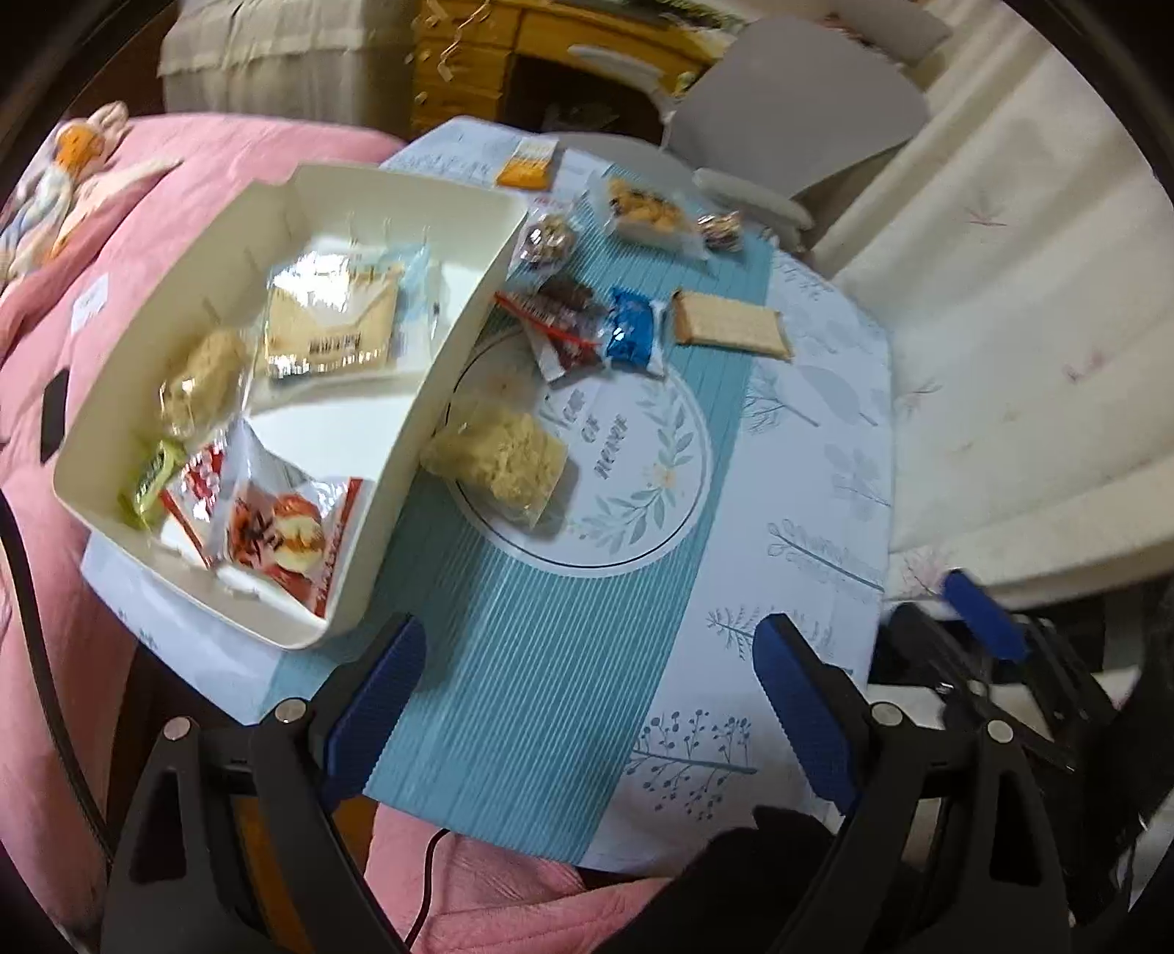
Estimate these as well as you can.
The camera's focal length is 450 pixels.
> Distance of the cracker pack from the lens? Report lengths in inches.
10.6 inches
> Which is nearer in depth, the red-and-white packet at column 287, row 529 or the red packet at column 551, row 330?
the red-and-white packet
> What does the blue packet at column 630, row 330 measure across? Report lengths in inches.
1.7 inches
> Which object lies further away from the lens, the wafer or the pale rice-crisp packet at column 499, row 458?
the wafer
